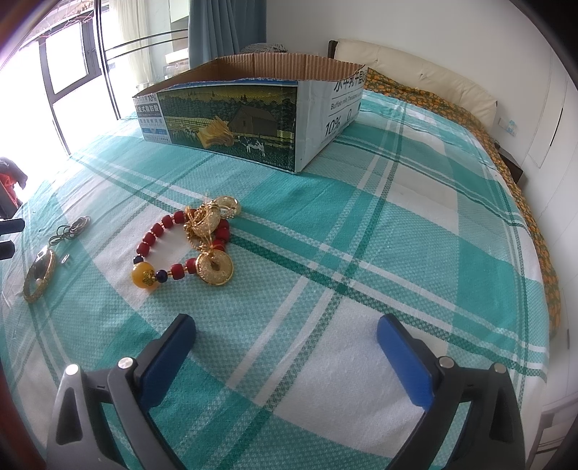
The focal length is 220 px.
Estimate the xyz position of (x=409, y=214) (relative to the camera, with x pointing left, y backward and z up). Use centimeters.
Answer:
(-10.5, -16.3, 3.0)

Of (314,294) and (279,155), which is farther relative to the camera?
(279,155)

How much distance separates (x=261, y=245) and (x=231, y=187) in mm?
70

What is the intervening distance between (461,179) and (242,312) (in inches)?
11.41

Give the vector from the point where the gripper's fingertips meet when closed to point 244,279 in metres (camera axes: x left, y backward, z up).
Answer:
(0.025, 0.000, 0.019)

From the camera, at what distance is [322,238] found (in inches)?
5.79

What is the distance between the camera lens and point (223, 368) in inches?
3.83

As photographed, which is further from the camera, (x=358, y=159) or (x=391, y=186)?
(x=358, y=159)

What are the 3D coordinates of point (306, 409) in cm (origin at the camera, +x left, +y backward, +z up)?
(-1.0, -8.5, -7.6)

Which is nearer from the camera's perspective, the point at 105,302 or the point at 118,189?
the point at 105,302

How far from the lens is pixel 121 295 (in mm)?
119

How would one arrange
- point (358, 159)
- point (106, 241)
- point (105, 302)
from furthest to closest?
point (358, 159) > point (106, 241) > point (105, 302)

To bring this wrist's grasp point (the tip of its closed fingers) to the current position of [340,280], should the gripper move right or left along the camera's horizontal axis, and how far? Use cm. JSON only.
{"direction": "right", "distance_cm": 3.2}

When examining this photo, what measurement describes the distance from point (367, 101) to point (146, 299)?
0.506 meters

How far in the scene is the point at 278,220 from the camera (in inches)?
6.19

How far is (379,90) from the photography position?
134.6cm

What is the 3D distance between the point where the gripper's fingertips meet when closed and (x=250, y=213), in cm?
7.6

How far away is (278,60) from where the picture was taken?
0.263m

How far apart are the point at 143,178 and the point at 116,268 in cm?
11.9

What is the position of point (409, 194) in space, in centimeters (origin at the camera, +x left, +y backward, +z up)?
(-11.6, -17.9, 5.2)

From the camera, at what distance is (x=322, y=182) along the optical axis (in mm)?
184

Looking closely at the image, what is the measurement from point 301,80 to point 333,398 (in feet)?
0.646

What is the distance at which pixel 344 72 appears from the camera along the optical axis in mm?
237

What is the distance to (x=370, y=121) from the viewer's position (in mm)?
289

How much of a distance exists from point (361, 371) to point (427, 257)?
0.311 feet

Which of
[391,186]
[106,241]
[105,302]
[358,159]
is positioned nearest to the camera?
[105,302]

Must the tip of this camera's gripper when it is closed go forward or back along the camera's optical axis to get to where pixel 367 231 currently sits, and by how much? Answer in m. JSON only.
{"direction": "forward", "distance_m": 0.022}
